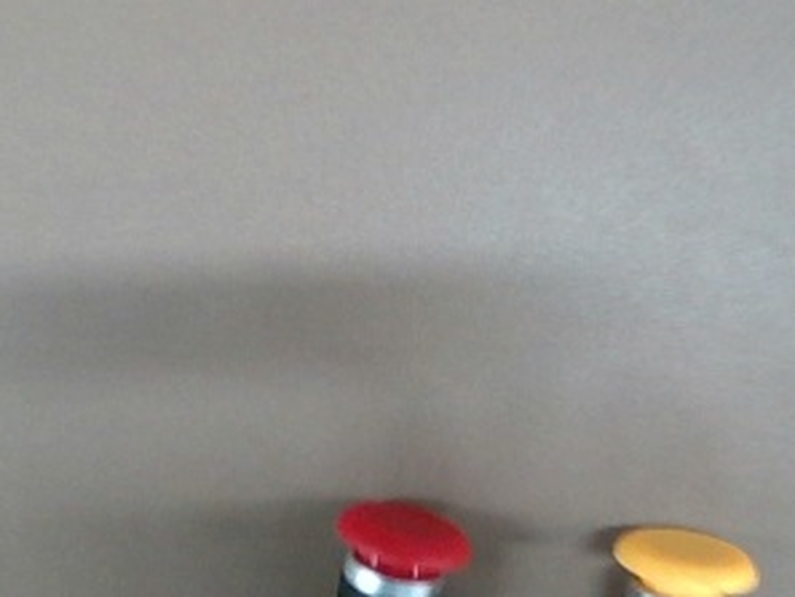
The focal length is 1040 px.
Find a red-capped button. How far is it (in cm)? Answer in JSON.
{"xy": [400, 539], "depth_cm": 28.3}
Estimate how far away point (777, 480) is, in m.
0.301
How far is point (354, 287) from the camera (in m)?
0.303
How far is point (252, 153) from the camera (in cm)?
30.3
